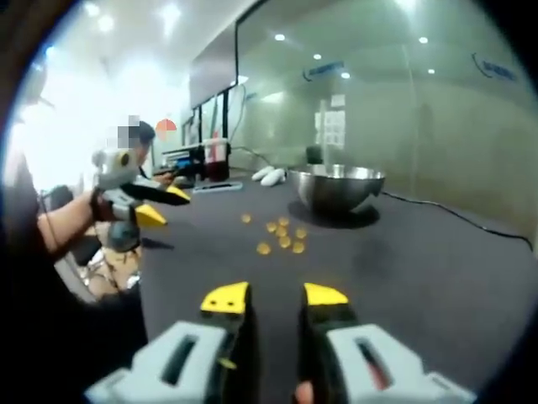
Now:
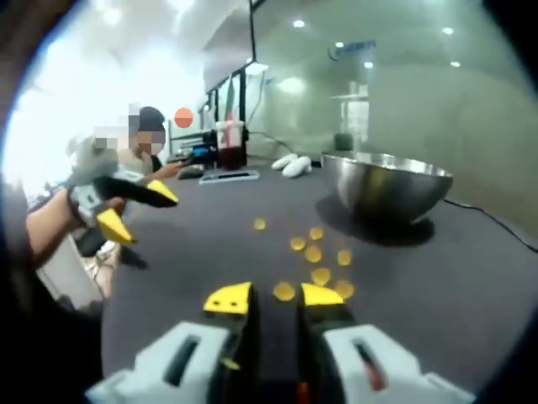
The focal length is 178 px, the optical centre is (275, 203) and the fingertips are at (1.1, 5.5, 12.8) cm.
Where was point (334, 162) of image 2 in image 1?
[295, 176]
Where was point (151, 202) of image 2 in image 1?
[169, 202]
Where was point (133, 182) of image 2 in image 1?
[153, 187]
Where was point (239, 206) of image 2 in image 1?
[229, 209]
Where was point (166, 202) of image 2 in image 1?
[181, 201]
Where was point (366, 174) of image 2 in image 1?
[315, 183]
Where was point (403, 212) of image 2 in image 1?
[349, 208]
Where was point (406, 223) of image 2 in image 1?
[352, 215]
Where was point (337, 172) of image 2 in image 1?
[297, 183]
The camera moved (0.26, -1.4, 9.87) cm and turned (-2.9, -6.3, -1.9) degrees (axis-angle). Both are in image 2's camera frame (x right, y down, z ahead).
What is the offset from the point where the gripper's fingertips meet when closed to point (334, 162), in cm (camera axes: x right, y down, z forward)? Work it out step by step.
In image 1: (295, 176)
Lens distortion: too large to triangulate
Depth ~ 18.4 cm
Right of the camera ~ 6.5 cm
Down from the camera ~ -4.5 cm
From the fingertips = (right, down, depth) - fingertips = (6.5, -4.5, 18.4) - (1.1, 5.5, 12.8) = (5.4, -10.0, 5.6) cm
Between the fingers? no
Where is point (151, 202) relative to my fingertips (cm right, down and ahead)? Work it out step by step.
In image 1: (169, 202)
Lens distortion: too large to triangulate
Depth ~ 18.1 cm
Right of the camera ~ -15.3 cm
Down from the camera ~ -0.2 cm
From the fingertips = (right, down, depth) - fingertips = (-15.3, -0.2, 18.1) - (1.1, 5.5, 12.8) = (-16.4, -5.7, 5.3) cm
Between the fingers? no
